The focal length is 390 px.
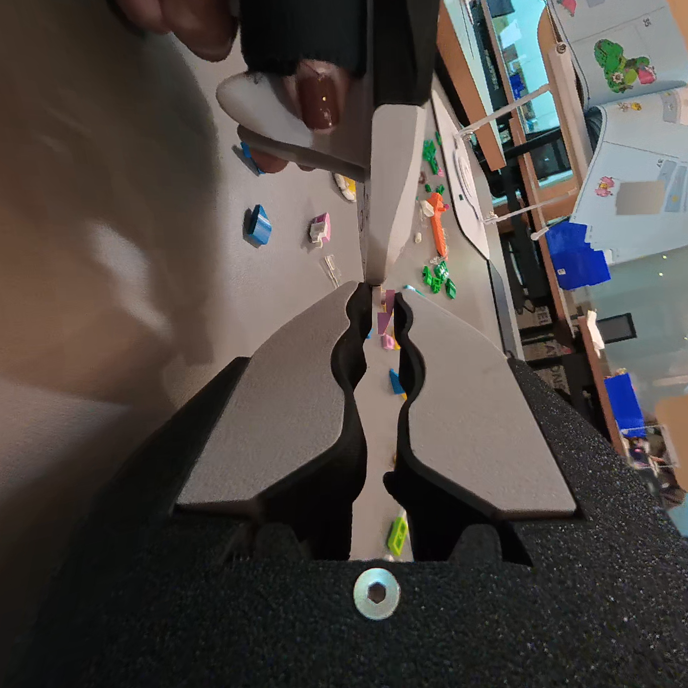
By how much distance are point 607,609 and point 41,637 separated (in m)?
0.070

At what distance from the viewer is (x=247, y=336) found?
15.3 centimetres

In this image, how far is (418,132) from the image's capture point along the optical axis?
0.349 ft

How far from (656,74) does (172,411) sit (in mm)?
623

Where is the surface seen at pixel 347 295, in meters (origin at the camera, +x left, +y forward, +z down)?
(-0.002, 0.116, -0.015)

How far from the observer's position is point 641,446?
1.517 metres

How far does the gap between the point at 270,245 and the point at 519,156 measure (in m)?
2.283

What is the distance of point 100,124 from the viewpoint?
12.1 centimetres

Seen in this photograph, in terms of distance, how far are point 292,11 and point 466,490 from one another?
113 mm

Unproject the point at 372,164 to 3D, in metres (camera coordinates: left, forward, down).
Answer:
(-0.009, 0.110, -0.052)

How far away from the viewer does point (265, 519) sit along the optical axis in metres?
0.066

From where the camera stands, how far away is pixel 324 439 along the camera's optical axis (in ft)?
0.248

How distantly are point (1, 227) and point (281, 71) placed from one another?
78mm

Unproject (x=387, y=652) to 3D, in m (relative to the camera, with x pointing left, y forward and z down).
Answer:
(-0.005, 0.046, 0.035)

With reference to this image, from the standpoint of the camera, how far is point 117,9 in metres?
0.134

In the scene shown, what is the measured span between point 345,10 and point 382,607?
12.6 centimetres

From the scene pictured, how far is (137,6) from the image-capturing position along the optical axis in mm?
118

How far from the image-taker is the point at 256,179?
17.6 cm
